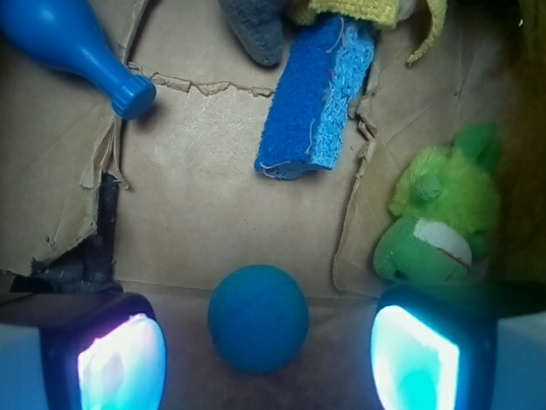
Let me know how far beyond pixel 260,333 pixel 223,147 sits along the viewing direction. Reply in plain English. Pixel 223,147 is farther from the camera than pixel 260,333 by 0.029 meters.
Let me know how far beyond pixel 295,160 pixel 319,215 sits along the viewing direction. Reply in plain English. Pixel 319,215 is farther from the camera than pixel 295,160 by 0.032 meters.
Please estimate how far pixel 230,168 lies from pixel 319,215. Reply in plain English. distance from pixel 230,168 to pixel 319,215 is roughly 0.045 meters
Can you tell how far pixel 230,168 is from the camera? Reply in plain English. The distance from the camera to pixel 230,168 comes out to 0.128 meters.
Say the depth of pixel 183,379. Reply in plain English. In this image, the depth of pixel 183,379 is roughly 0.110 meters.
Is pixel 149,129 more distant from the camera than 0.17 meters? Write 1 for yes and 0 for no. 0
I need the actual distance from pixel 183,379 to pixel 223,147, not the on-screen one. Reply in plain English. The distance separating pixel 183,379 and pixel 223,147 is roughly 0.097 meters.
